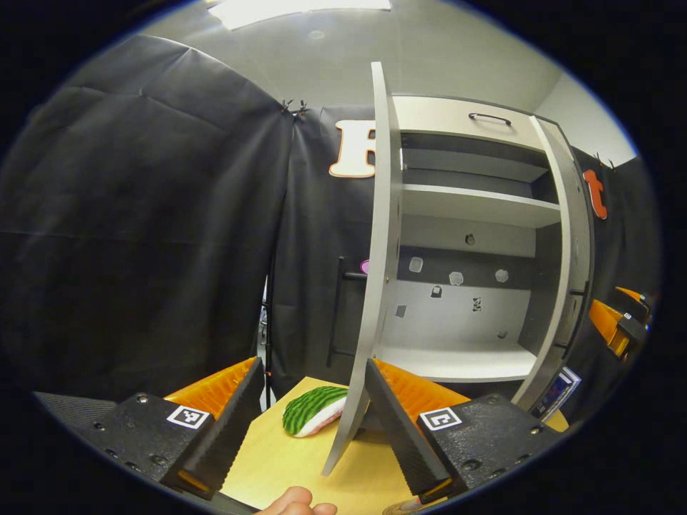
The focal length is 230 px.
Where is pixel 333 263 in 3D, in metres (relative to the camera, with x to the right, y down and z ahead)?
(-0.033, 0.024, 0.786)

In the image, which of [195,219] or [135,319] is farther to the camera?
[195,219]

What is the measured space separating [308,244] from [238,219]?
0.873 feet

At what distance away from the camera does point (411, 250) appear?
0.69 metres

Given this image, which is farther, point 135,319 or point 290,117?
point 290,117

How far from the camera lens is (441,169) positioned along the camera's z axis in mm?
644

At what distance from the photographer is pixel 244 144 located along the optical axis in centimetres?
65.0

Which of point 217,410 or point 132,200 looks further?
point 132,200

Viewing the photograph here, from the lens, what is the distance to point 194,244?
541 millimetres

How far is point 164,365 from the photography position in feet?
1.43

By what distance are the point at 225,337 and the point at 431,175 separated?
920mm

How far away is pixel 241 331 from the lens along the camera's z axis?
0.73 meters

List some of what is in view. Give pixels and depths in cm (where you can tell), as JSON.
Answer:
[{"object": "cabinet", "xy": [470, 207], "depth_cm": 50.4}, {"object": "watermelon-slice toy", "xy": [313, 410]}, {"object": "wooden tabletop", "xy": [291, 465]}]

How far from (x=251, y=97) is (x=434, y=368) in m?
1.14

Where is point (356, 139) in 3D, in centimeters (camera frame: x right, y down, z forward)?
(5.9, -48.5, 73.3)

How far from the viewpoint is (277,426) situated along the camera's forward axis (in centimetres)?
45.1

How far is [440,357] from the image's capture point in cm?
51.7

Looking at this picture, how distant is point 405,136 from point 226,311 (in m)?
0.79
